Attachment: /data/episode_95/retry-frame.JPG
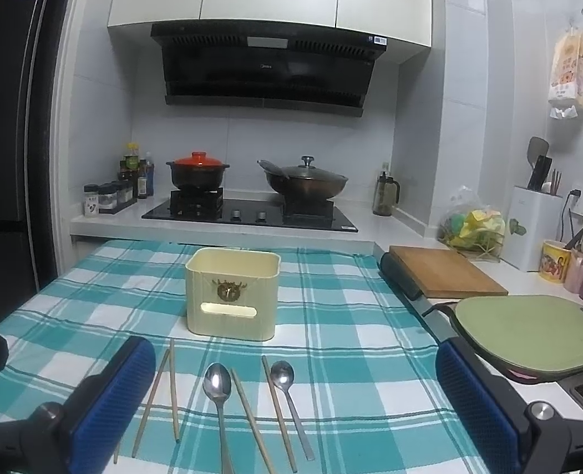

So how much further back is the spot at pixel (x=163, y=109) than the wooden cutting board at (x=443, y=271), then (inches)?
About 26.7 in.
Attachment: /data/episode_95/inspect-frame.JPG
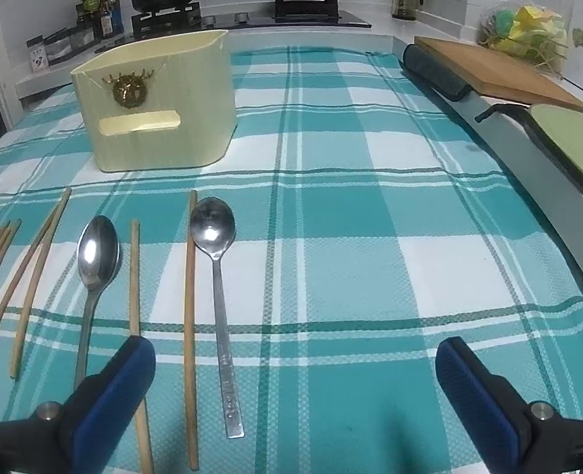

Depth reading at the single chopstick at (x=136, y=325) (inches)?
About 7.8 in.
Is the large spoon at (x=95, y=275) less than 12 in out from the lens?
Yes.
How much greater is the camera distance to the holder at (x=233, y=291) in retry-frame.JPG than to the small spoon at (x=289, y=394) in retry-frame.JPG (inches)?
About 3.9 in.
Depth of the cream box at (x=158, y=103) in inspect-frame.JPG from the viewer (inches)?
About 11.4 in.
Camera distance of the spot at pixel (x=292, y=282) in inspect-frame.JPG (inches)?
About 8.9 in.
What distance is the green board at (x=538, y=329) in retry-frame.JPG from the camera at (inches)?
About 19.5 in.
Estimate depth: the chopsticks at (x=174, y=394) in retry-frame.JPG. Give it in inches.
About 16.2 in.
